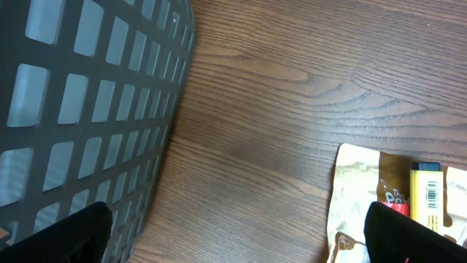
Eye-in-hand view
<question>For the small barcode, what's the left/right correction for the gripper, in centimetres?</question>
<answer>right: 18.6</answer>
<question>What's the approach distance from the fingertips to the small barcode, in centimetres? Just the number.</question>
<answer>10.5</answer>
